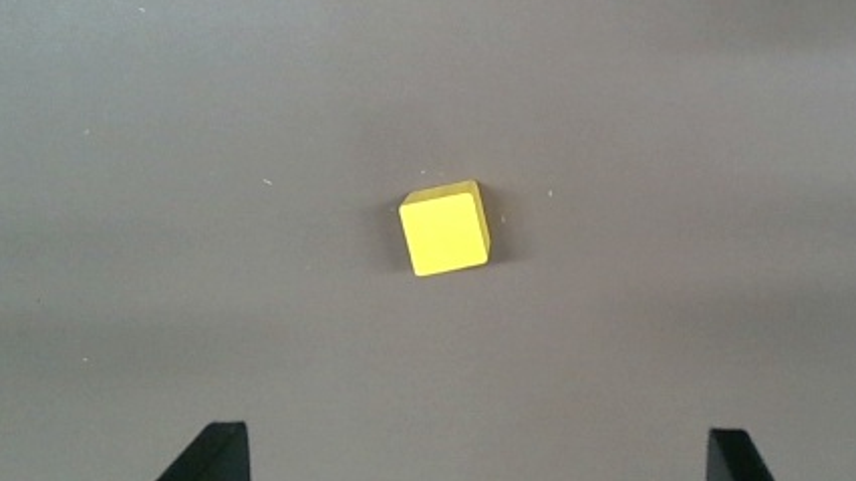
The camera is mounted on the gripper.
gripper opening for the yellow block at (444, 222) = 52 millimeters
